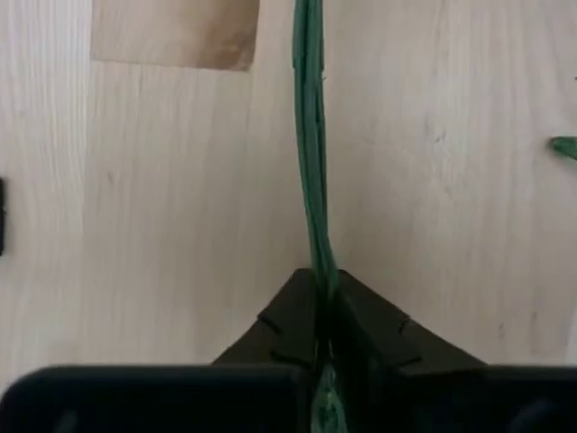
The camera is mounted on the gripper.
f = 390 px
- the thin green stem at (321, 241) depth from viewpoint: 10.3 cm
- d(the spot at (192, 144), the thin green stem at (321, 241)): 4.9 cm
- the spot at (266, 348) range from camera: 6.3 cm
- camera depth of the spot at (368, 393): 6.8 cm
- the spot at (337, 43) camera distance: 10.8 cm
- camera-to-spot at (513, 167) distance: 10.7 cm
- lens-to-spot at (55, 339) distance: 13.1 cm
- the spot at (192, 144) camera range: 11.7 cm
